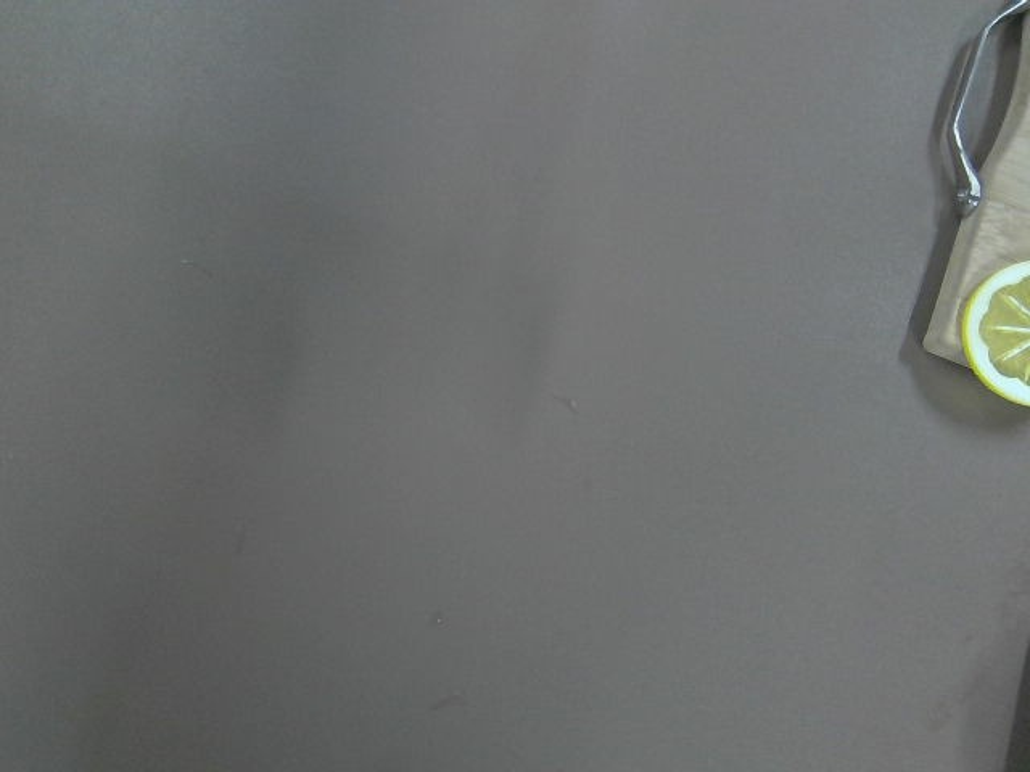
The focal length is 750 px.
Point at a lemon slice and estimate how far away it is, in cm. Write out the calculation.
Location: (995, 322)
Edge pixels: (996, 274), (996, 391)
Size in the image = 391 - 274 = 117 px
True size ≈ 4.5 cm
Depth = focal length × true size / size in the image = 750 × 4.5 / 117 = 28.8 cm
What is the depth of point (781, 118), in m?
0.322
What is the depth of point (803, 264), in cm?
31.2
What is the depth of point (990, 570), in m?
0.291
